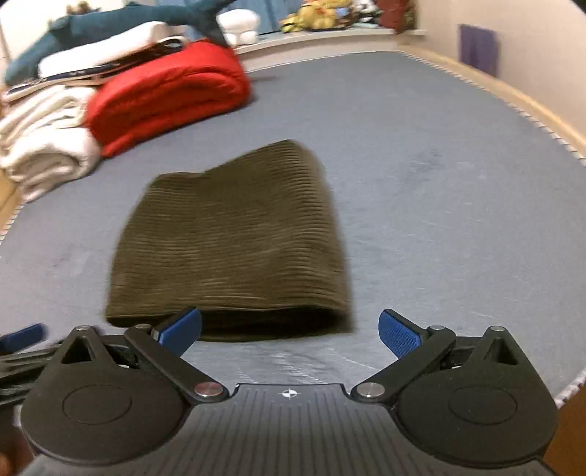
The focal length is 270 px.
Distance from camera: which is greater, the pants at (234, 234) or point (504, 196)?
point (504, 196)

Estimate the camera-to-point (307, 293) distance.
22.1 cm

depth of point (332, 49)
107.8 cm

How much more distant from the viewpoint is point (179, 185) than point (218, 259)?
7.7 cm

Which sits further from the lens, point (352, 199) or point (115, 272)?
point (352, 199)

